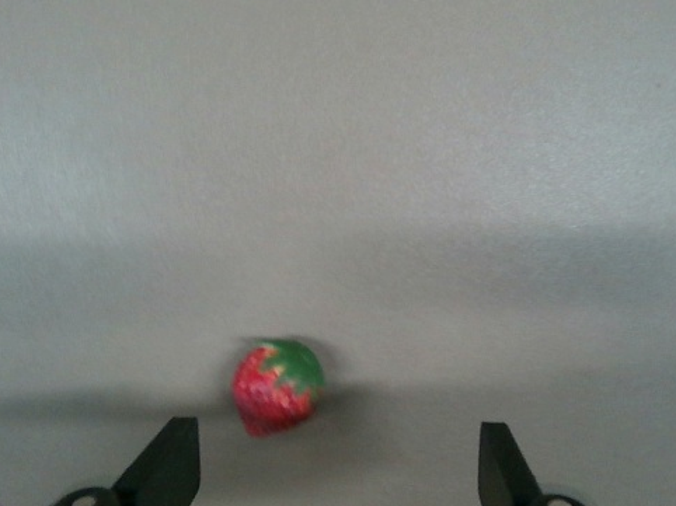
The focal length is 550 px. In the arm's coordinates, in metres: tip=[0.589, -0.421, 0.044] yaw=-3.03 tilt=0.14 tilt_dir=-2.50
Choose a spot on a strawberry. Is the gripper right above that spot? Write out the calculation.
Strawberry: at (279, 380)
Spot straight below the gripper: (332, 412)
Gap right in the picture ≈ -0.019 m
Gap up in the picture ≈ 0.016 m
Picture right, in the arm's axes = (cos(yaw), sin(yaw)) = (cos(-3.03), sin(-3.03)) = (-0.994, -0.111)
Picture up, in the arm's axes = (-sin(yaw), cos(yaw)) = (0.111, -0.994)
Move = gap right · picture right + gap up · picture up = -0.019 · (-0.994, -0.111) + 0.016 · (0.111, -0.994) = (0.021, -0.014) m
Target = tip + move = (0.589, -0.421) + (0.021, -0.014) = (0.610, -0.435) m
Length of the move = √(0.021² + (-0.014)²) = 0.025 m
Lined up (within 0.02 m)? 0.025 ≥ 0.02, so no
